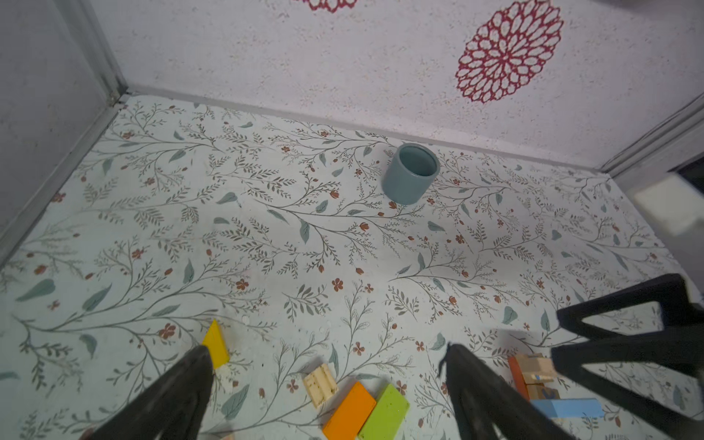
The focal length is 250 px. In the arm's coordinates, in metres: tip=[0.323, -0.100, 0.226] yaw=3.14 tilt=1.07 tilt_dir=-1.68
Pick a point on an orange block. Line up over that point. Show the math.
Orange block: at (343, 426)
Going straight down, the gripper lands at: (292, 385)
Error right in the picture ≈ 0.054 m
Error up in the picture ≈ -0.035 m
Picture right, in the arm's axes = (cos(yaw), sin(yaw)) = (cos(3.14), sin(3.14)) = (-1.000, 0.002)
Picture up, in the arm's axes = (-sin(yaw), cos(yaw)) = (-0.002, -1.000)
Move = error right · picture right + error up · picture up = 0.054 · (-1.000, 0.002) + (-0.035) · (-0.002, -1.000) = (-0.054, 0.035) m
New position = tip + move = (0.323, -0.100) + (-0.054, 0.035) = (0.269, -0.065) m
Length of the move = √((-0.054)² + 0.035²) = 0.064 m
Already lined up (within 0.02 m)? 0.064 ≥ 0.02, so no
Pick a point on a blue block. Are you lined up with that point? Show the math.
Blue block: at (558, 408)
Going straight down, the gripper lands at: (292, 385)
Error right in the picture ≈ 0.277 m
Error up in the picture ≈ -0.023 m
Picture right, in the arm's axes = (cos(yaw), sin(yaw)) = (cos(3.14), sin(3.14)) = (-1.000, 0.002)
Picture up, in the arm's axes = (-sin(yaw), cos(yaw)) = (-0.002, -1.000)
Move = error right · picture right + error up · picture up = 0.277 · (-1.000, 0.002) + (-0.023) · (-0.002, -1.000) = (-0.277, 0.024) m
New position = tip + move = (0.323, -0.100) + (-0.277, 0.024) = (0.046, -0.076) m
Length of the move = √((-0.277)² + 0.024²) = 0.278 m
Lined up (within 0.02 m)? 0.278 ≥ 0.02, so no
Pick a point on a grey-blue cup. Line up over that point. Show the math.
Grey-blue cup: at (399, 185)
Going straight down, the gripper lands at: (292, 385)
Error right in the picture ≈ 0.155 m
Error up in the picture ≈ 0.260 m
Picture right, in the arm's axes = (cos(yaw), sin(yaw)) = (cos(3.14), sin(3.14)) = (-1.000, 0.002)
Picture up, in the arm's axes = (-sin(yaw), cos(yaw)) = (-0.002, -1.000)
Move = error right · picture right + error up · picture up = 0.155 · (-1.000, 0.002) + 0.260 · (-0.002, -1.000) = (-0.156, -0.260) m
New position = tip + move = (0.323, -0.100) + (-0.156, -0.260) = (0.167, -0.360) m
Length of the move = √((-0.156)² + (-0.260)²) = 0.303 m
Already lined up (within 0.02 m)? 0.303 ≥ 0.02, so no
